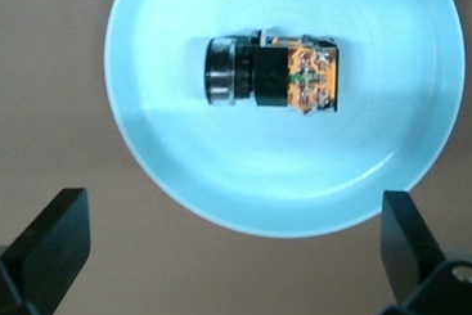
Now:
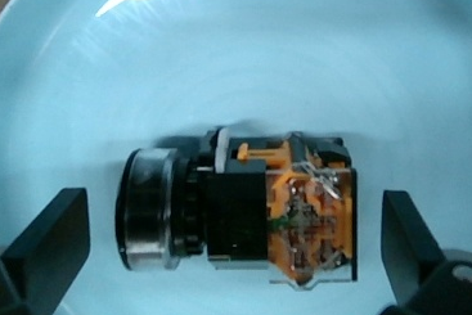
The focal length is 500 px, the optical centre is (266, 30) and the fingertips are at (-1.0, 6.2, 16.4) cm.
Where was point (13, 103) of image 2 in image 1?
[139, 13]
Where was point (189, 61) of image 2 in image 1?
out of view
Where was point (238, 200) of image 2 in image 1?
[272, 63]
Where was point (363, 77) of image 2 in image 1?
[347, 3]
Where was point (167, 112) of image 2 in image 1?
[230, 19]
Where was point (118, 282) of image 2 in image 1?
[202, 114]
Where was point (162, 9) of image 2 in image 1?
out of view
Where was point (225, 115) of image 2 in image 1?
[264, 22]
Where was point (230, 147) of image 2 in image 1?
[267, 39]
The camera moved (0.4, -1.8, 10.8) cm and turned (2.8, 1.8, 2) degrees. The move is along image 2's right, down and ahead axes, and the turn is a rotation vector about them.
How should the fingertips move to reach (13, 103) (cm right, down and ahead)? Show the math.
Same point in image 1: (139, 13)
Lens distortion: small
Corrected for the turn = (139, 13) rotated by (-2.8, -1.8, -2) degrees = (122, 42)
Parallax in x = 122 - 13 = 109 px
Pixels from centre = 122 - 266 = -144 px
Depth = (focal length × move right - pixels from centre × move ahead) / parallax = (500 × 0.4 - (-144) × 10.8) / 109 = (200 - (-1555.2)) / 109 = 1755.2 / 109 = 16.1 cm
Right of the camera = (x - centre x) × depth / focal length = (13 - 266) × 16.1 / 500 = -8.1 cm
Down from the camera = (y - centre y) × depth / focal length = (103 - 30) × 16.1 / 500 = 2.4 cm
From the fingertips = (right, down, depth) - fingertips = (-8.1, 2.4, 16.1) - (-1.0, 6.2, 16.4) = (-7.1, -3.8, -0.3) cm
Between the fingers? no
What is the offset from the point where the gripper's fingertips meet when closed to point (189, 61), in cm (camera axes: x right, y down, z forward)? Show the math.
Same point in image 1: out of view, so can't triangulate
Depth by eye ≈ 15.7 cm
Right of the camera = (x - centre x) × depth / focal length = (189 - 266) × 15.7 / 500 = -2.4 cm
Down from the camera = (y - centre y) × depth / focal length = (61 - 30) × 15.7 / 500 = 1.0 cm
From the fingertips = (right, down, depth) - fingertips = (-2.4, 1.0, 15.7) - (-1.0, 6.2, 16.4) = (-1.4, -5.2, -0.7) cm
Between the fingers? no
